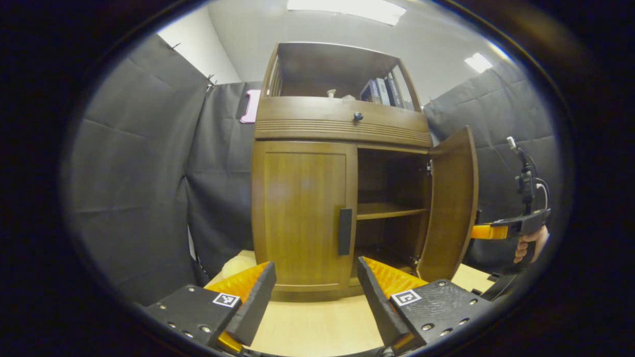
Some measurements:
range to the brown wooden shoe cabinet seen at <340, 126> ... 40.1 cm
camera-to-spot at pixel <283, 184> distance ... 36.9 cm
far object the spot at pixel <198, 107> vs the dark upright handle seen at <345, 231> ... the spot at pixel <198, 107>
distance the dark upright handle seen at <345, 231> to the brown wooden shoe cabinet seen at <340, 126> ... 29.9 cm
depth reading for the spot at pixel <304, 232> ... 37.8 cm
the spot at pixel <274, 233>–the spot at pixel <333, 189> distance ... 18.6 cm
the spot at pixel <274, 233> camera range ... 36.4 cm
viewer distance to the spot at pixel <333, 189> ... 39.3 cm
